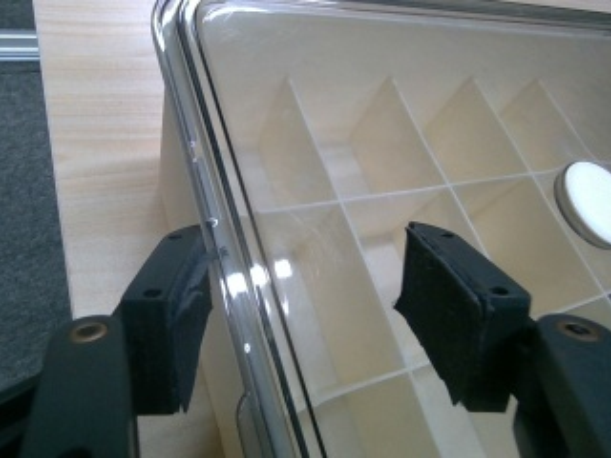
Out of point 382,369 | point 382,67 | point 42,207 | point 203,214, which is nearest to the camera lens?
point 203,214

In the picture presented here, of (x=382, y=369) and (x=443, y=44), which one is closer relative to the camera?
(x=382, y=369)

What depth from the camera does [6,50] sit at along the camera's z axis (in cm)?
85.5

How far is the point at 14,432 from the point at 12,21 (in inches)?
47.01

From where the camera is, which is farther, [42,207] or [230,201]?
[42,207]

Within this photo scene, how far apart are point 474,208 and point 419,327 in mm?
156

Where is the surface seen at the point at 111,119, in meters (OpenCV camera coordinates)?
(-0.093, -0.053, 0.191)

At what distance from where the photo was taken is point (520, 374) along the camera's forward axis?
7.4 cm

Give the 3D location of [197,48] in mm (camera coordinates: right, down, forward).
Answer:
(-33, -55, 124)

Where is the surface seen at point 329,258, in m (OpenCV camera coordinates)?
(0.009, 0.012, 0.170)

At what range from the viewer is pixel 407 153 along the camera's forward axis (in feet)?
0.664

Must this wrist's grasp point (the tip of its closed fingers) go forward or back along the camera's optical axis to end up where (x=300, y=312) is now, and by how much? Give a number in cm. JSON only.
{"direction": "forward", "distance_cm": 7.0}

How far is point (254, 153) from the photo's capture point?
0.685 feet

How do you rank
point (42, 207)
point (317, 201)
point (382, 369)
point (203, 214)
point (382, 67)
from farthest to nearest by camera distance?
point (42, 207) → point (382, 67) → point (317, 201) → point (382, 369) → point (203, 214)

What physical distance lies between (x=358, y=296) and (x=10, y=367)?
73.1cm

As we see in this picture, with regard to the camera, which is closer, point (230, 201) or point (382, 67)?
point (230, 201)

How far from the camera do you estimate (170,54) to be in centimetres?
12.0

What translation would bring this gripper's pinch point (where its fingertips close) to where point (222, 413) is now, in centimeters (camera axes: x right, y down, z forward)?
(-2.9, 5.8, 3.0)

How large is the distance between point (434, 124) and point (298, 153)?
0.117 metres

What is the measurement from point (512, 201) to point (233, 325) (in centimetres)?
19.0

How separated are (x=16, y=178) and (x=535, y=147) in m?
0.877

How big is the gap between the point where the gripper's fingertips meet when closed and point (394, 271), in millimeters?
111

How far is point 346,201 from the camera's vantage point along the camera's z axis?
0.525 feet

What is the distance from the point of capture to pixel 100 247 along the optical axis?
6.44 inches

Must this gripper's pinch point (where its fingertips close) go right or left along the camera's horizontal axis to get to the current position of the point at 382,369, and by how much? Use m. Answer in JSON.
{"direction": "right", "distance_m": 0.028}

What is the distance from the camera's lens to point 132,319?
0.221 ft

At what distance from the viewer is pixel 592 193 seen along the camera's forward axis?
0.164m
